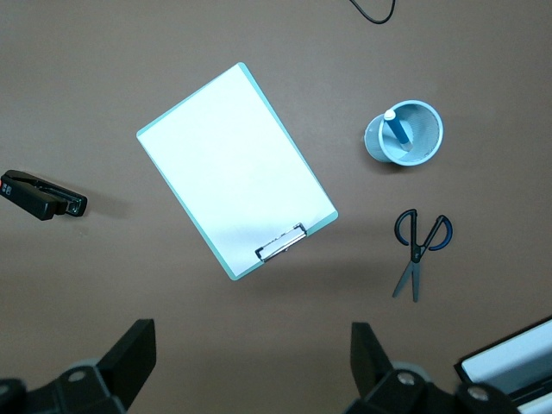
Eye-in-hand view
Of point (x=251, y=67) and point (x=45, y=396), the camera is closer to point (x=45, y=396).
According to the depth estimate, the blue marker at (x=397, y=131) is 48.6 centimeters from the camera.
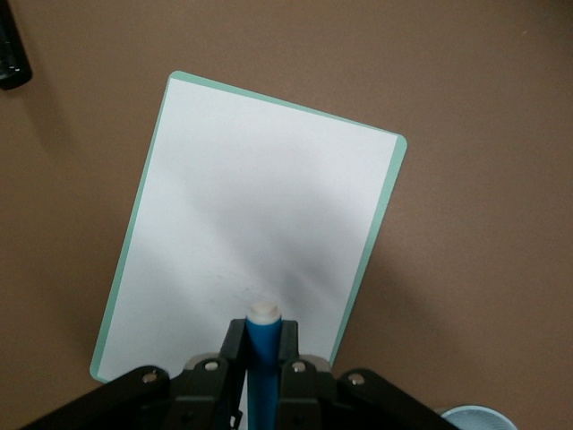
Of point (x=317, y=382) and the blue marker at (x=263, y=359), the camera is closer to point (x=317, y=382).
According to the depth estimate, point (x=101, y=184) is 33.2 centimeters from the camera.
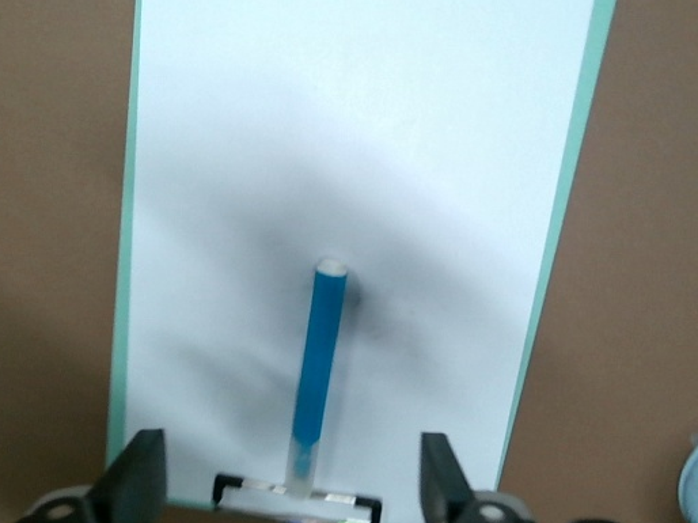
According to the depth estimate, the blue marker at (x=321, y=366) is 26.9 centimeters from the camera.
